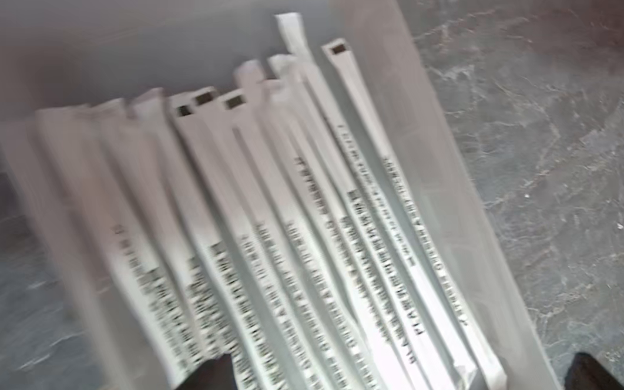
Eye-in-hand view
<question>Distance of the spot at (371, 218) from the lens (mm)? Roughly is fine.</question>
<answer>240 millimeters</answer>
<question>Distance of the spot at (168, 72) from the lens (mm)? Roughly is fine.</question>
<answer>227 millimeters</answer>
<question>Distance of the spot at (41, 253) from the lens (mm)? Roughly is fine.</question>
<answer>220 millimeters</answer>
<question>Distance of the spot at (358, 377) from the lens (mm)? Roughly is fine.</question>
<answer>232 millimeters</answer>
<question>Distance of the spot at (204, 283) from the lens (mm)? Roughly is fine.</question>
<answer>219 millimeters</answer>
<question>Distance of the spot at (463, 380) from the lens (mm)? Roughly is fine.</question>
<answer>240 millimeters</answer>
